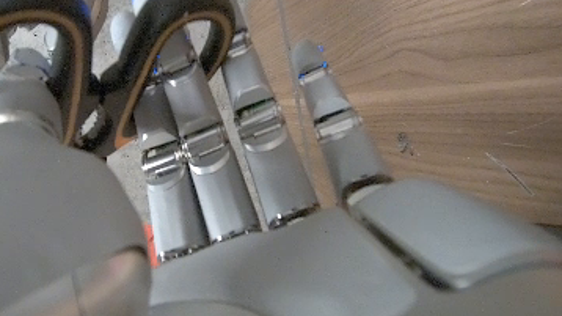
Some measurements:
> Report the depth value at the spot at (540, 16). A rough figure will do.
approximately 25 centimetres
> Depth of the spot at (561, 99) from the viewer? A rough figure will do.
approximately 25 centimetres
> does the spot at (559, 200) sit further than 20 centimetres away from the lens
yes
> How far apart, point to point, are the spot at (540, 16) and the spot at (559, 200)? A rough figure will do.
approximately 10 centimetres
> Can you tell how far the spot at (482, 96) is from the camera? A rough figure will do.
approximately 30 centimetres
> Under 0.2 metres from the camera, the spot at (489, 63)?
no
